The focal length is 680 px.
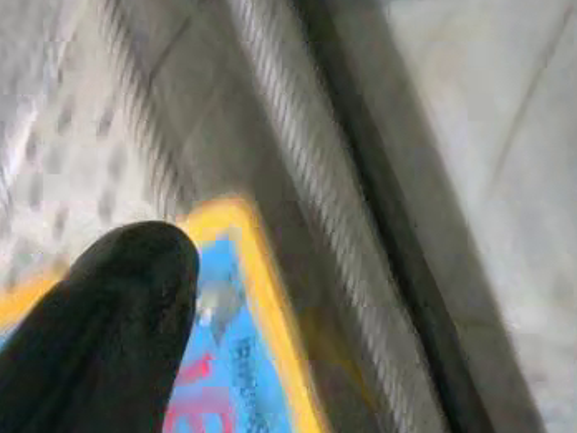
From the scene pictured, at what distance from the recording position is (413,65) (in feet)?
2.197

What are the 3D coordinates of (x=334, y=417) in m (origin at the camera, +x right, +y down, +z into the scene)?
(0.018, 0.079, 0.264)

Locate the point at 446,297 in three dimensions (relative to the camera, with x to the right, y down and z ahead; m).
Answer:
(0.155, 0.080, 0.646)

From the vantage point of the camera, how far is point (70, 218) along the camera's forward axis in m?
0.292

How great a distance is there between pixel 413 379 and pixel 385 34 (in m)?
0.426

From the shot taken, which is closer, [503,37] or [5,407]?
[5,407]

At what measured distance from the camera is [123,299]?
78mm

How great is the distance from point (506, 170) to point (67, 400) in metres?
0.619

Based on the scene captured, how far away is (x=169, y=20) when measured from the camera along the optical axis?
0.308 meters

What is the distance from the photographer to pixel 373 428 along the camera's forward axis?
28.9 cm

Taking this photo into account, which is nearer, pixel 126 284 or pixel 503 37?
pixel 126 284

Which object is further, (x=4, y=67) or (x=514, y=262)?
(x=514, y=262)

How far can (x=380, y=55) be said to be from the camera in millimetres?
681

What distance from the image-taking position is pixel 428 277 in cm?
63.5

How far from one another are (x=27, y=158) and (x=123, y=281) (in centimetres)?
24.0

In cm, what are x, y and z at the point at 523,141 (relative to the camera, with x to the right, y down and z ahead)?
(22.6, -7.1, 63.2)

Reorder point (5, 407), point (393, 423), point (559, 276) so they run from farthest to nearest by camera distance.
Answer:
point (559, 276) → point (393, 423) → point (5, 407)

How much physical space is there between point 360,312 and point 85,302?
24.5cm

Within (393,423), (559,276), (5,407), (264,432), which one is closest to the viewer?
(5,407)

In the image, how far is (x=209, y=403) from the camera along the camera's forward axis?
254 millimetres

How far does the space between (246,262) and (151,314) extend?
17.0cm

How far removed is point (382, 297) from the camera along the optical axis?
1.111 ft

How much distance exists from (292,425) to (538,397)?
0.447 metres
